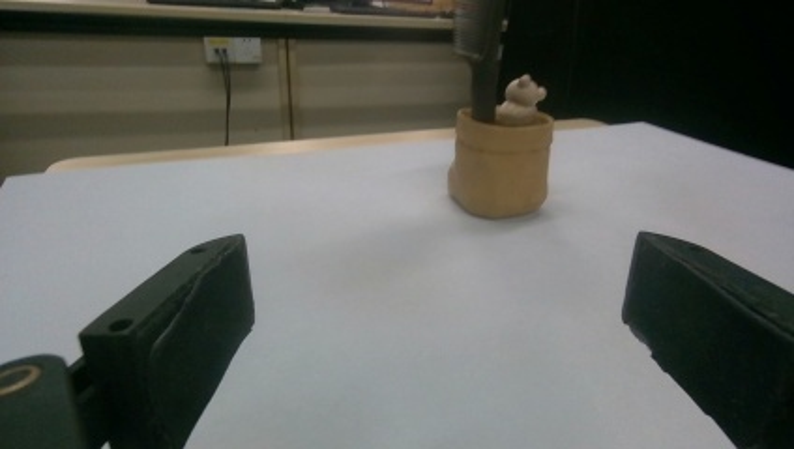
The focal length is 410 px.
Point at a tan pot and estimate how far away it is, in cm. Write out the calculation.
Position in the image: (497, 180)
Edge pixels: (455, 159), (548, 168)
Size in pixels = √((548 − 455)² + (168 − 159)²) = 93 px
Real size ≈ 7.5 cm
Distance from the camera = focal length × real size ÷ size in pixels = 410 × 7.5 ÷ 93 = 33.1 cm
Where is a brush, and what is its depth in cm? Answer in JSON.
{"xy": [480, 45], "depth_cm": 27.3}
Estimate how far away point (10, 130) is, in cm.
113.1
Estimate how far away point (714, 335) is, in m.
0.068
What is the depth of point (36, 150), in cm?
118.0
